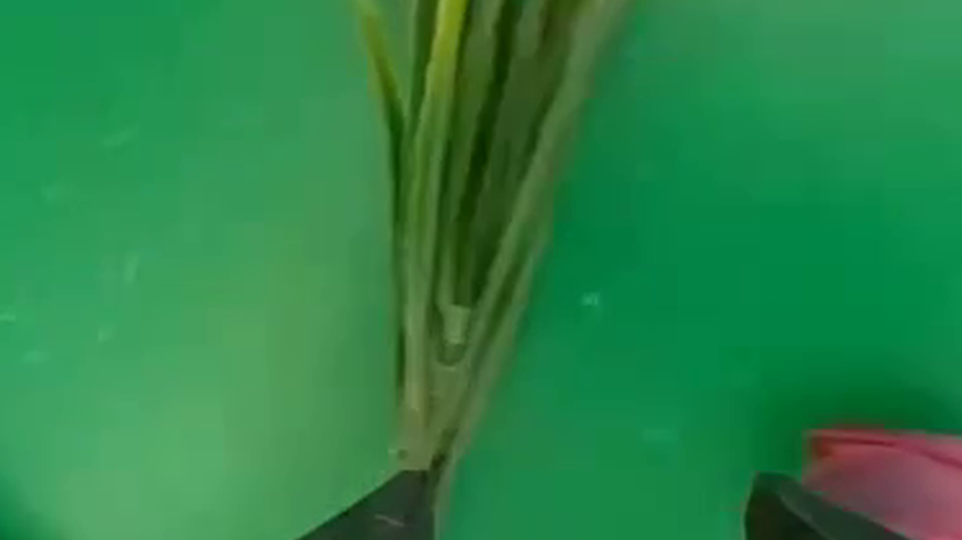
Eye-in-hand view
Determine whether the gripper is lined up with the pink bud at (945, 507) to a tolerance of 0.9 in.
No
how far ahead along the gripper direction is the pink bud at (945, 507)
That'd be 18 mm.
